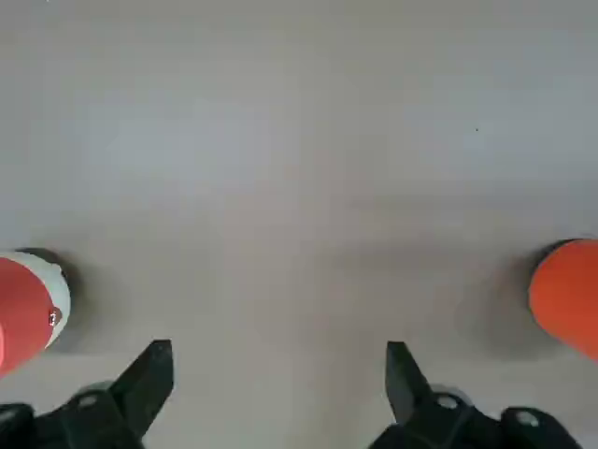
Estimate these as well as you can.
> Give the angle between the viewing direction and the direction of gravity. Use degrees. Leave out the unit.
8
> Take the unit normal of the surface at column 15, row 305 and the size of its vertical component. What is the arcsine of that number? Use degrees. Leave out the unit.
0
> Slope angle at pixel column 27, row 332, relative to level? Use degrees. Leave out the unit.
88
